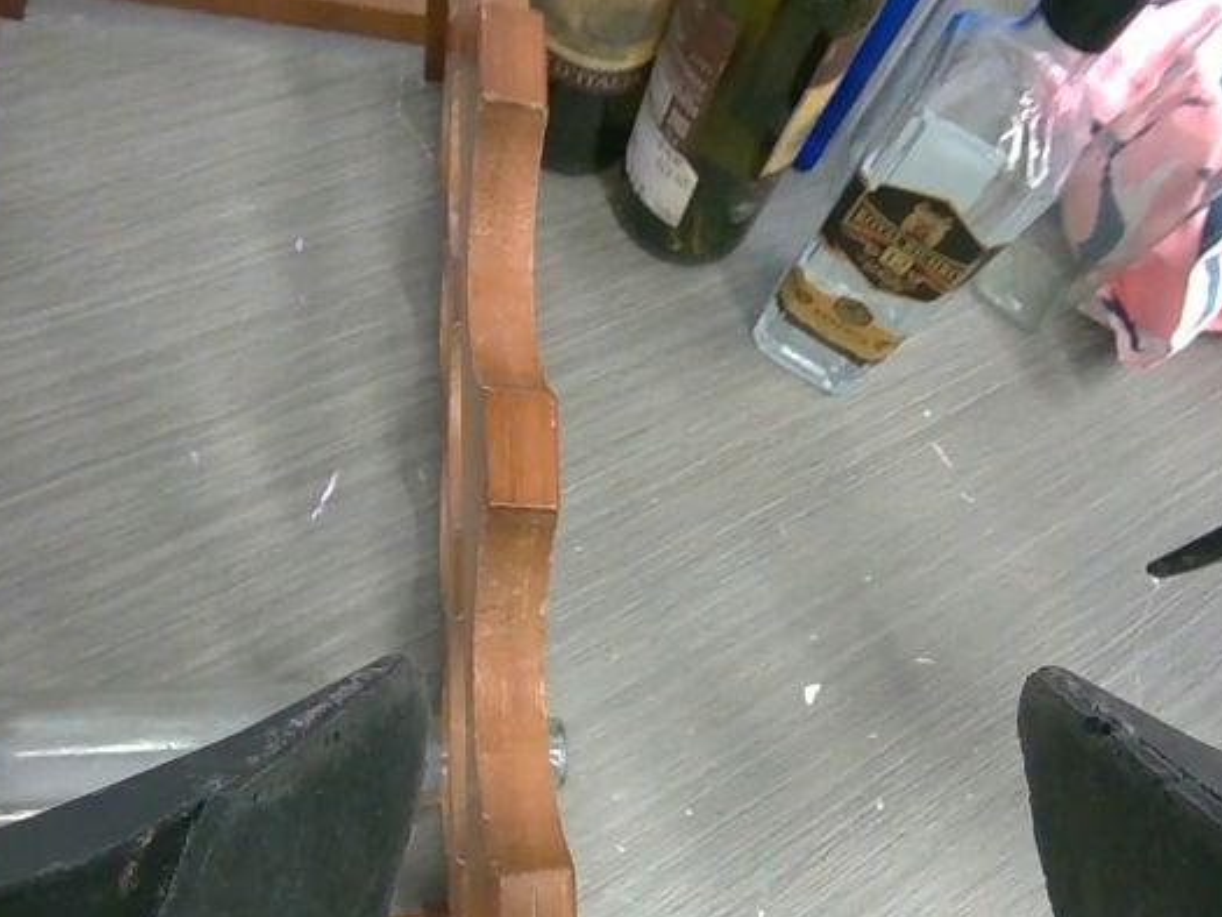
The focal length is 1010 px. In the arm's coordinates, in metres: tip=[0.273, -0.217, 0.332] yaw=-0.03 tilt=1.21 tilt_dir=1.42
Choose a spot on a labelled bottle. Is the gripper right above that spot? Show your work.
Labelled bottle: pixel (601, 115)
Where the gripper would land: (508, 820)
Gap right in the image: about 0.013 m
Gap up in the image: about 0.317 m
Image right, in the arm's axes = (cos(yaw), sin(yaw)) = (cos(-0.03), sin(-0.03)) = (1.000, -0.030)
Image up, in the arm's axes = (-sin(yaw), cos(yaw)) = (0.030, 1.000)
Move = gap right * image right + gap up * image up = 0.013 * (1.000, -0.030) + 0.317 * (0.030, 1.000) = (0.023, 0.317) m
Target = tip + move = (0.273, -0.217) + (0.023, 0.317) = (0.296, 0.100) m
Distance to move = sqrt(0.023^2 + 0.317^2) = 0.318 m
Lined up (within 0.02 m)? 0.318 >= 0.02, so no
